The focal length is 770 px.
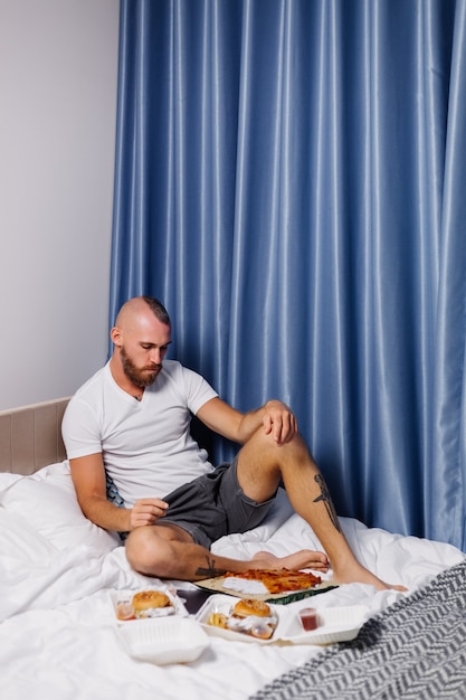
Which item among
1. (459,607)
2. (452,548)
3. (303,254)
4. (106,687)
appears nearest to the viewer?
(106,687)

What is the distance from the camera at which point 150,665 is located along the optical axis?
4.69ft

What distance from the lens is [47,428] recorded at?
2467 millimetres

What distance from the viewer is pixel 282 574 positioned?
1.95 m

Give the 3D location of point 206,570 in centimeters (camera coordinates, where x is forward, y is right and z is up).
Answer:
(194, -7, -55)

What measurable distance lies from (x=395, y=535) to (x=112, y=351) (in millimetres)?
1180

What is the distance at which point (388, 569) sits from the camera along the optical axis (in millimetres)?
2014

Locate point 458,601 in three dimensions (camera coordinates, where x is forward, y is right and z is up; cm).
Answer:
(164, 48, -53)

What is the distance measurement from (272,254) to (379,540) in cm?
95

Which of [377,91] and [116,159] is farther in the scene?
[116,159]

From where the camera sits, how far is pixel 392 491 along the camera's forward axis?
2.32m

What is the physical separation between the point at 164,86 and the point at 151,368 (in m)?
1.10

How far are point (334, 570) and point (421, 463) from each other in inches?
20.7

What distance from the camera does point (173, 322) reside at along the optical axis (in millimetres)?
2738

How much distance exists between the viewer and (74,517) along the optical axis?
6.72ft

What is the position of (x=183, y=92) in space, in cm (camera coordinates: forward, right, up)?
(265, -17, 88)

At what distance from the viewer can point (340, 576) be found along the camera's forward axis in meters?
1.96

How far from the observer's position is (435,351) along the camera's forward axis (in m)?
2.18

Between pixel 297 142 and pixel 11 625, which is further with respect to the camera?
pixel 297 142

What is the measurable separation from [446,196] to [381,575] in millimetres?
1030

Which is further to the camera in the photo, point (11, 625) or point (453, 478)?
point (453, 478)

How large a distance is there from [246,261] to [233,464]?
69 cm

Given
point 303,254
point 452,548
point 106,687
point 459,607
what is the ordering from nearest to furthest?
point 106,687 < point 459,607 < point 452,548 < point 303,254
